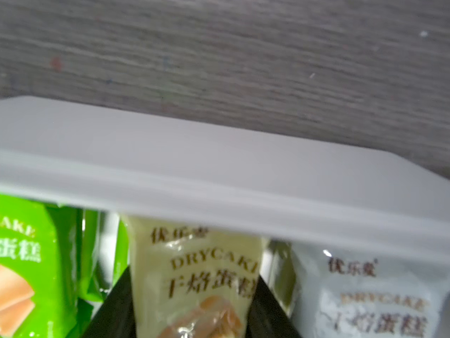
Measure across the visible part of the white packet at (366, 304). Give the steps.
Actual span ≈ 4.3 cm
Edge pixels: (300, 295), (441, 316)
Span in the image = sqrt((441 - 300)^2 + (316 - 295)^2) = 143 px
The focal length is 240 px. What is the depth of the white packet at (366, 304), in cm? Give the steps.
Distance from the camera = focal length * actual span / span in the image = 240 * 4.3 / 143 = 7.2 cm
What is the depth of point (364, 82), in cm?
9.0
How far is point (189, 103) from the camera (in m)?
0.096
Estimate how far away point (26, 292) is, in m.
0.080
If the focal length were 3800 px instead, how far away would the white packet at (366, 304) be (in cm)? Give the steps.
Distance from the camera = focal length * actual span / span in the image = 3800 * 4.3 / 143 = 114.3 cm
